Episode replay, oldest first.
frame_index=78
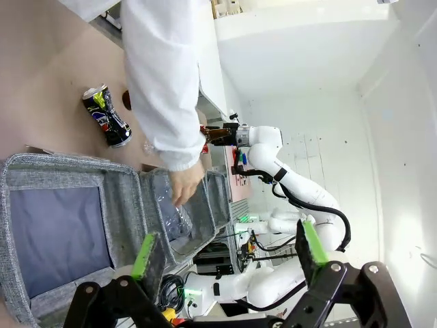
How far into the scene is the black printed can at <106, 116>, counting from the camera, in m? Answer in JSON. {"value_m": 0.451}
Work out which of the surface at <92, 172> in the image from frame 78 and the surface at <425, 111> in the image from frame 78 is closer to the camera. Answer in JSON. {"value": "surface at <92, 172> in the image from frame 78"}
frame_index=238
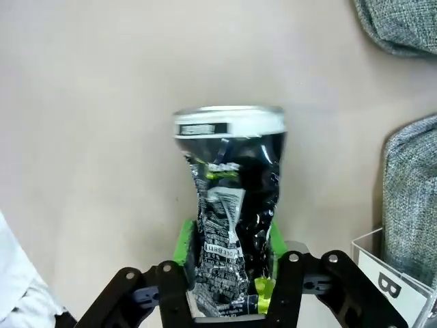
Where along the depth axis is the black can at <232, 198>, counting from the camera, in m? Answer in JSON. {"value_m": 0.110}
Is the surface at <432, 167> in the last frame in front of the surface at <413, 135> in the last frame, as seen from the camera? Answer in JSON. {"value": true}
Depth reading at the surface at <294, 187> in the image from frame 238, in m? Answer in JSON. {"value_m": 0.157}
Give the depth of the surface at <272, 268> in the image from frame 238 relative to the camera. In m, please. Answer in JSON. {"value_m": 0.114}
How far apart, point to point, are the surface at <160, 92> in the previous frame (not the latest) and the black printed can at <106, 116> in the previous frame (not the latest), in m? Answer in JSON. {"value_m": 0.173}
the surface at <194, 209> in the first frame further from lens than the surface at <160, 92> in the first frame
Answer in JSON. {"value": true}
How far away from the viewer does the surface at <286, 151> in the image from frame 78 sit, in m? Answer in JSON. {"value_m": 3.565}
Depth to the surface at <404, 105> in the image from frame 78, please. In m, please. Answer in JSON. {"value_m": 1.928}
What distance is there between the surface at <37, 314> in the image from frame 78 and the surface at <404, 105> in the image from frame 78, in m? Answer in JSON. {"value_m": 2.831}
